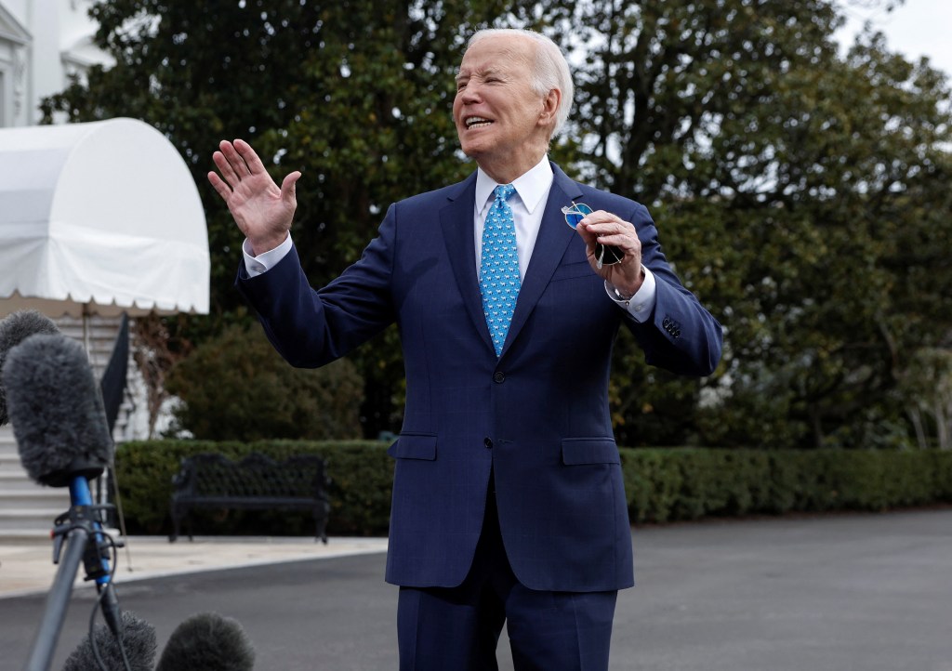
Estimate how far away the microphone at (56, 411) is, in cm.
196.7
